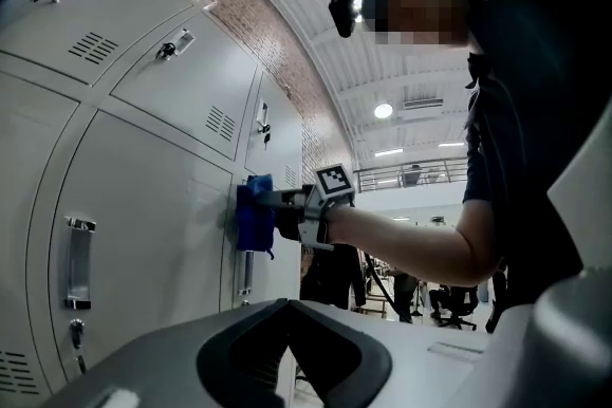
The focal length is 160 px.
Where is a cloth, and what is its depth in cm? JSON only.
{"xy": [252, 216], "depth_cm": 31.0}
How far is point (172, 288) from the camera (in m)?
0.200
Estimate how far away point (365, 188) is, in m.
5.117
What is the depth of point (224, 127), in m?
0.299
